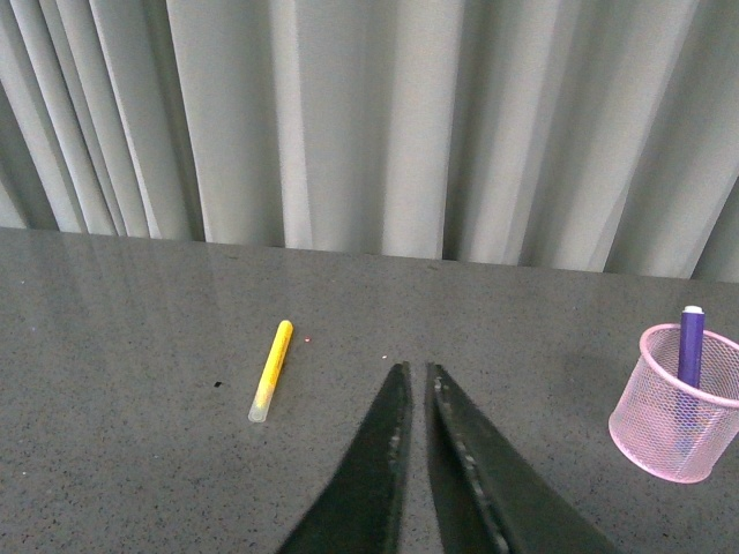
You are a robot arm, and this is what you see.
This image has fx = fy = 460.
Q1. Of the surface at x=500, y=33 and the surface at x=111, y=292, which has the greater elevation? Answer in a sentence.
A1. Of the surface at x=500, y=33 and the surface at x=111, y=292, the surface at x=500, y=33 is higher.

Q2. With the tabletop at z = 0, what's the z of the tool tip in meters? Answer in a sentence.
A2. The fingertips are 0.244 m off the tabletop.

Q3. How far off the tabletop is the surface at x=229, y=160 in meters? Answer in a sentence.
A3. Relative to the tabletop, the height of the surface at x=229, y=160 is 0.130 m.

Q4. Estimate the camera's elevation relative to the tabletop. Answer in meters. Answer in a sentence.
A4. The lens's height over the tabletop is 0.314 m.

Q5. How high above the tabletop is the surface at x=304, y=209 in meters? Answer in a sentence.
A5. Relative to the tabletop, the height of the surface at x=304, y=209 is 0.067 m.

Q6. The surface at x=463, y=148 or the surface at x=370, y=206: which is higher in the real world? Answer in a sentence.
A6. Of the surface at x=463, y=148 and the surface at x=370, y=206, the surface at x=463, y=148 is higher.

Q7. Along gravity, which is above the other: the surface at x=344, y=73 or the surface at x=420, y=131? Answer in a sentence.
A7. Of the surface at x=344, y=73 and the surface at x=420, y=131, the surface at x=344, y=73 is higher.

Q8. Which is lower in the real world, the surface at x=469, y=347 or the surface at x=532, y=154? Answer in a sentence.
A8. Of the surface at x=469, y=347 and the surface at x=532, y=154, the surface at x=469, y=347 is lower.

